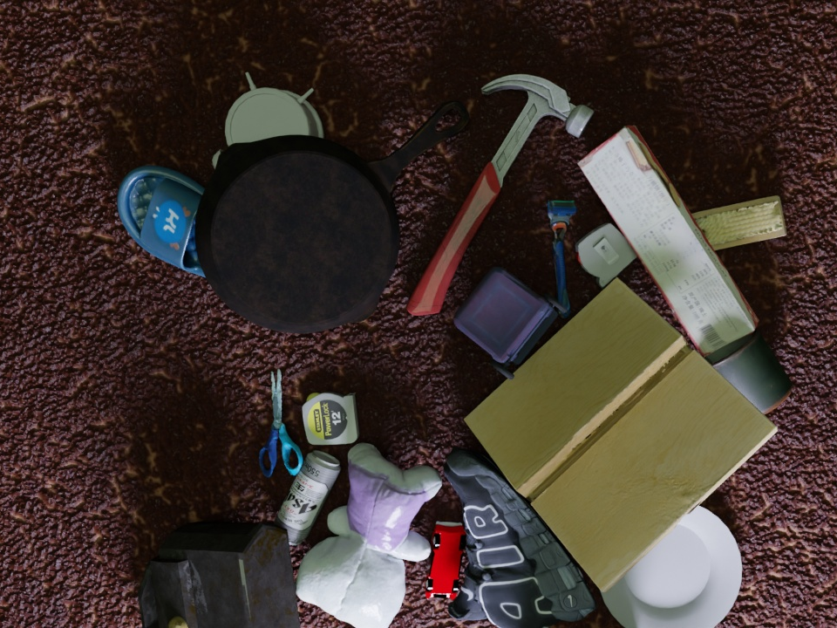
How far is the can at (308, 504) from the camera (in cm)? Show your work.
Opposite edges: (334, 457), (289, 544)
Actual size across the line of sight ~ 11.7 cm
Size in pixels = sqrt((334 - 289)**2 + (544 - 457)**2) = 98 px
Focal length ~ 800 px
Depth = focal length * actual size / size in pixels = 800 * 11.7 / 98 = 95.5 cm
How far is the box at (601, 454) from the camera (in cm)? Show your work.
Opposite edges: (531, 506), (697, 351)
Actual size across the line of sight ~ 25.0 cm
Size in pixels = sqrt((697 - 531)**2 + (506 - 351)**2) = 227 px
Depth = focal length * actual size / size in pixels = 800 * 25.0 / 227 = 88.1 cm
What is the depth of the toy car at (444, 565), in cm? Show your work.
Opposite edges: (450, 522), (441, 597)
Actual size across the line of sight ~ 9.2 cm
Size in pixels = sqrt((450 - 441)**2 + (597 - 522)**2) = 76 px
Depth = focal length * actual size / size in pixels = 800 * 9.2 / 76 = 96.8 cm
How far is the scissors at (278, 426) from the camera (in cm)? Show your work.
Opposite edges: (273, 371), (272, 474)
Actual size across the line of sight ~ 12.4 cm
Size in pixels = sqrt((273 - 272)**2 + (474 - 371)**2) = 103 px
Depth = focal length * actual size / size in pixels = 800 * 12.4 / 103 = 96.3 cm
